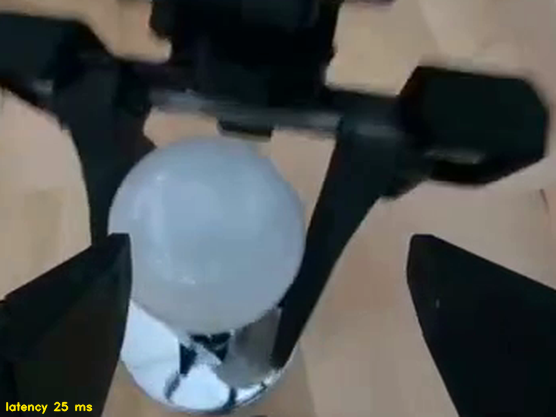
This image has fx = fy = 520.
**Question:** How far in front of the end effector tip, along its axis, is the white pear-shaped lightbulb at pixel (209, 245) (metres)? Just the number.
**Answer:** 0.025

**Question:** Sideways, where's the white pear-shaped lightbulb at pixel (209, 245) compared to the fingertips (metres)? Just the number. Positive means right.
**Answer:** -0.013

